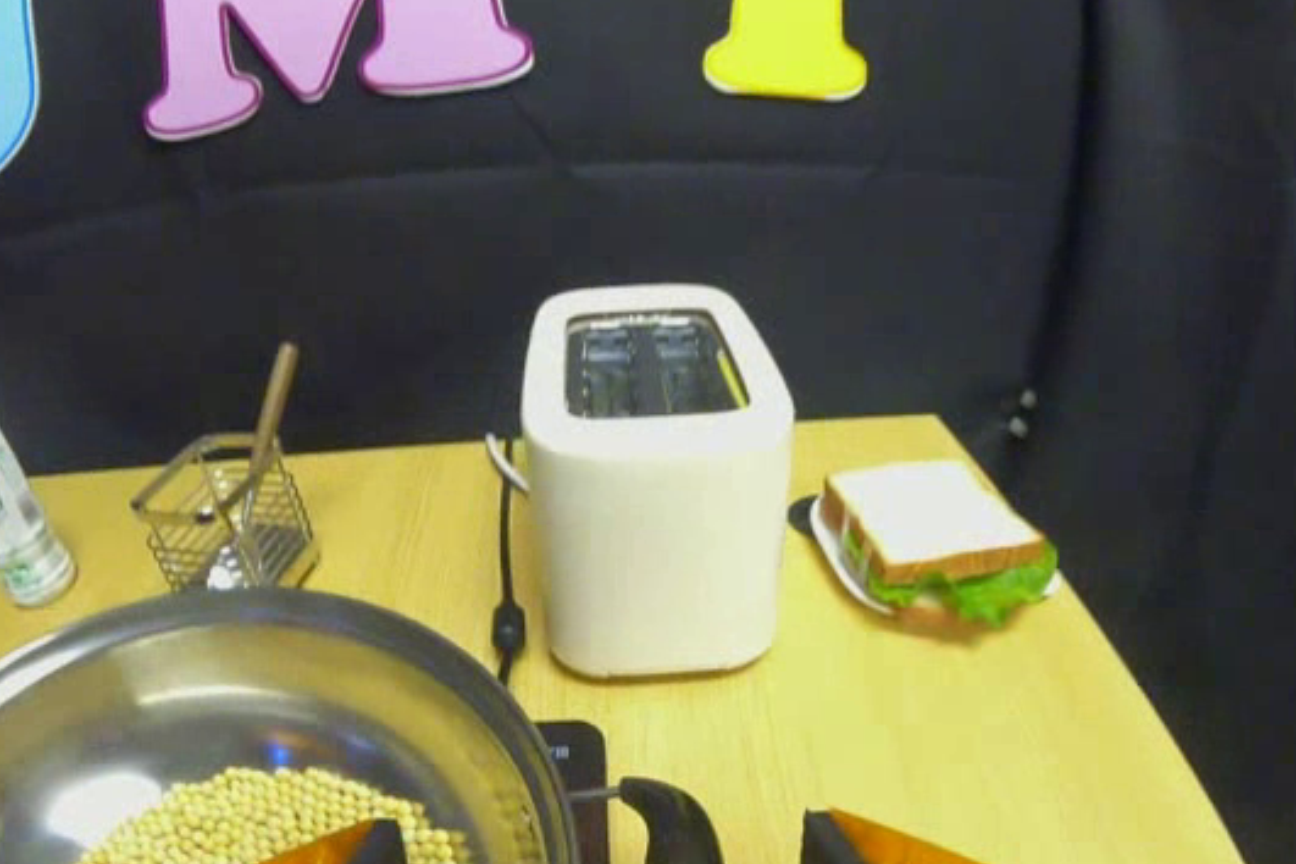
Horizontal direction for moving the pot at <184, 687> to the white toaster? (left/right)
Right
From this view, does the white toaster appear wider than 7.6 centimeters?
Yes
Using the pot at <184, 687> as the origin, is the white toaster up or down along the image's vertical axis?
Up
